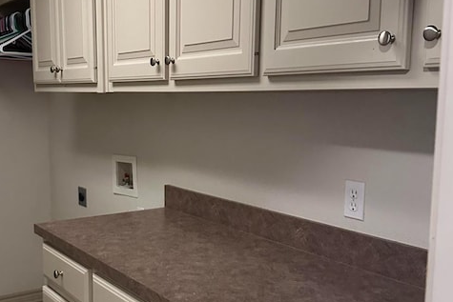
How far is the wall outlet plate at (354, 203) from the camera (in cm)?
161.2
